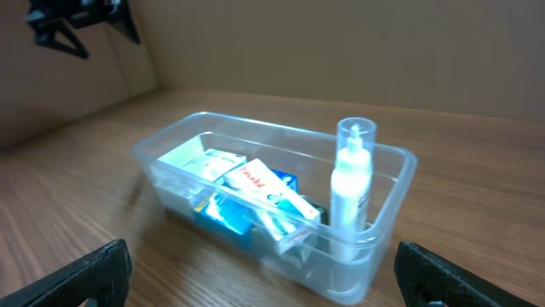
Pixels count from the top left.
Prompt: For this image, is the brown wall located at (341,43) less than 36 inches away from the camera? Reply YES or NO.
Response: YES

Prompt: How far from the camera would you say the bottle located at (351,200) is?
Response: 9.1 inches

Prompt: Using depth, how far is the brown wall located at (341,43) from the bottle located at (351,200)?
Response: 18.2 inches

Prompt: I'm trying to figure out if point (258,83) or point (113,81) is closer to the camera. Which?
Response: point (258,83)

Prompt: I'd like the distance from the camera to point (301,224).
Response: 8.1 inches

Prompt: How far back from the lens is point (155,52)?
Response: 38.0 inches

Prompt: Could you estimate how far point (14,252) is from the camera?
Response: 13.9 inches

